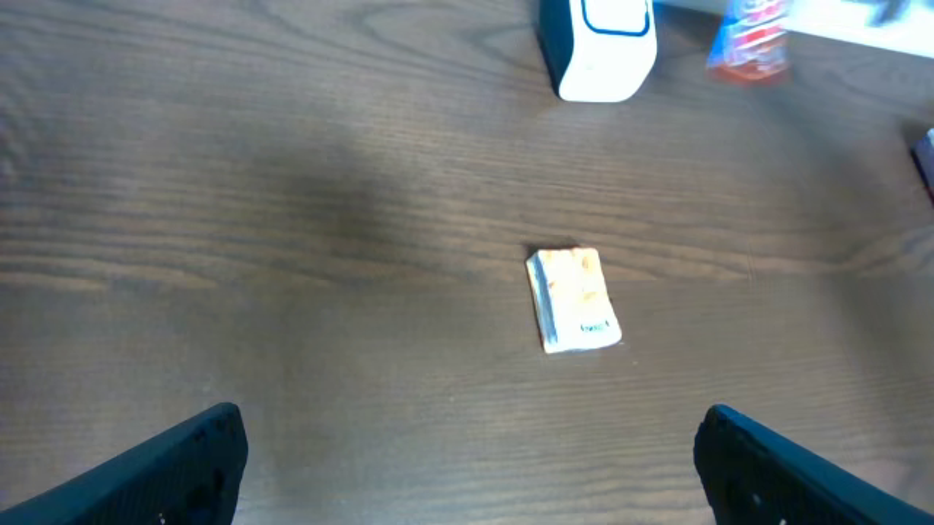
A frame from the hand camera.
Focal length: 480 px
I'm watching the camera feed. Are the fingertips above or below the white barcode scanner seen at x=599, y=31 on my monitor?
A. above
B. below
B

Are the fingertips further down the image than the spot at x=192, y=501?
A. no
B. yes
A

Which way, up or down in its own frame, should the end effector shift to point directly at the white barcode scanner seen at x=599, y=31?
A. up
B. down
A

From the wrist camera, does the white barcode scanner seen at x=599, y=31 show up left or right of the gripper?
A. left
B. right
B

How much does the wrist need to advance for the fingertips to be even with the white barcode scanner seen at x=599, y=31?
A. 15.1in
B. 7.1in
A

